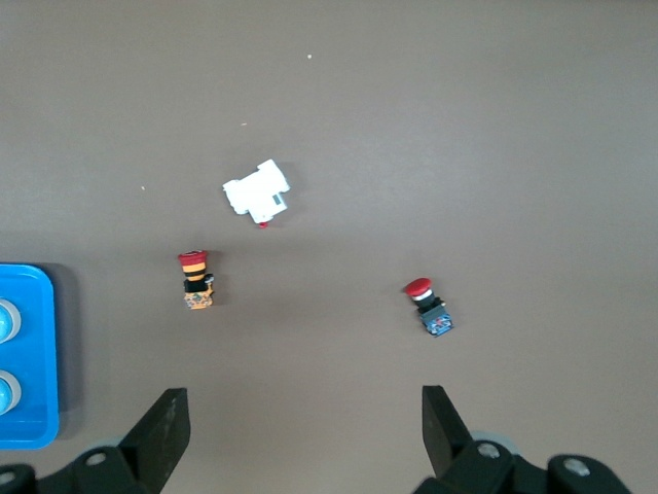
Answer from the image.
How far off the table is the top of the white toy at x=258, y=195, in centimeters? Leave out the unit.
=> 3.3
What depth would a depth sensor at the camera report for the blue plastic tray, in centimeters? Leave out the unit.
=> 57.1
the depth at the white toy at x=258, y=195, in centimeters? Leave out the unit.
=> 52.5
